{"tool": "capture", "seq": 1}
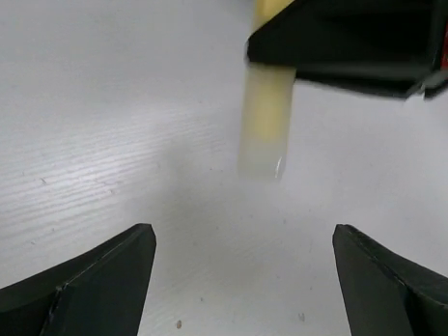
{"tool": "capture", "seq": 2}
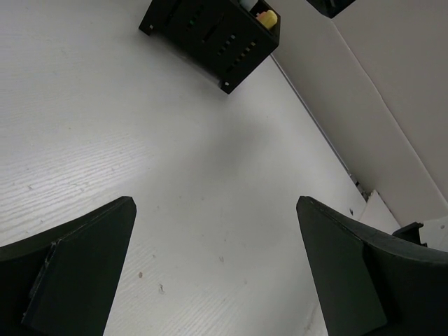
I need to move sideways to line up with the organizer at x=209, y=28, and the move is 0.018 metres to the left.
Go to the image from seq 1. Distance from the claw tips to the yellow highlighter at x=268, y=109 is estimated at 0.063 metres.
